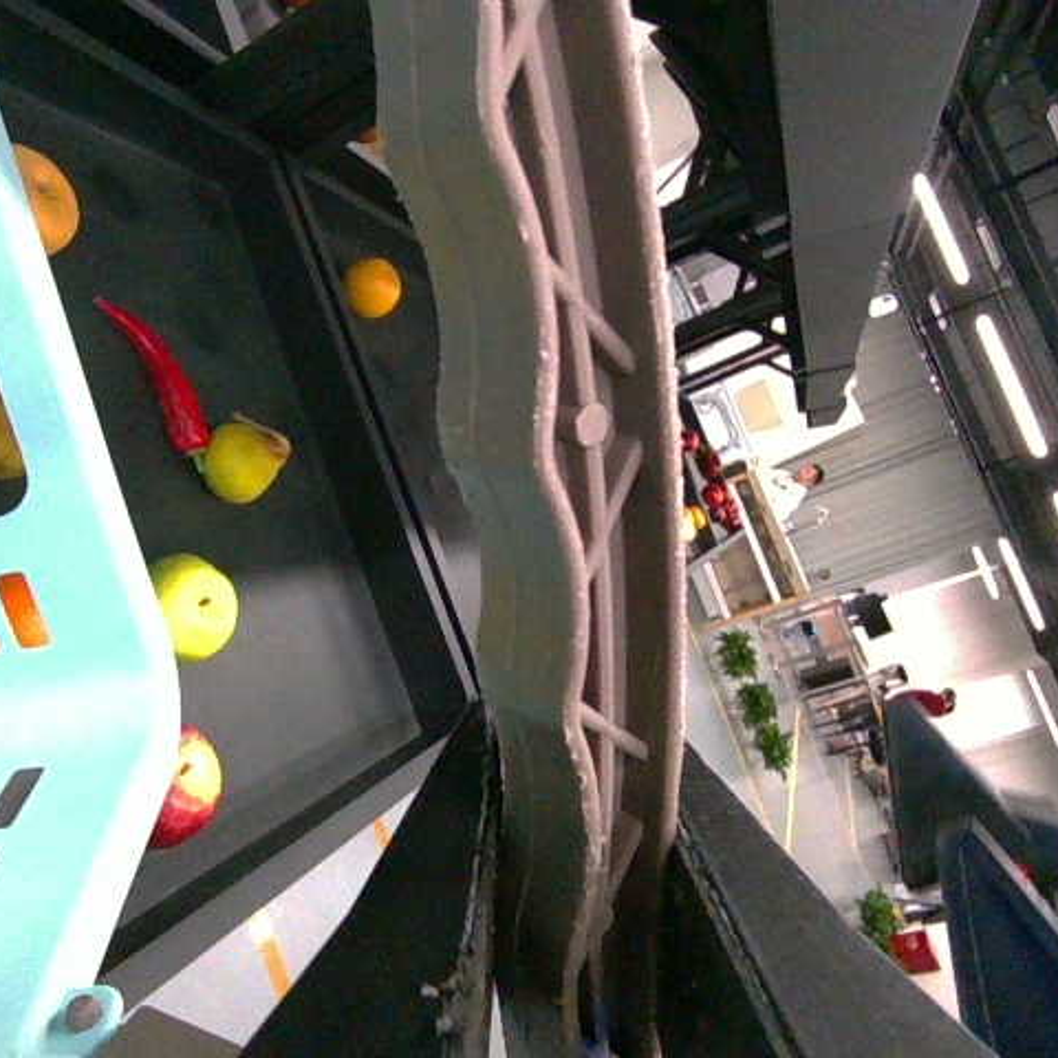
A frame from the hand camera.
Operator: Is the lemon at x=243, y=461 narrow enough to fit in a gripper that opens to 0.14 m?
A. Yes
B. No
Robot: A.
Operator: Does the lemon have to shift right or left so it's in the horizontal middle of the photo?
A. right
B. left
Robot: A.
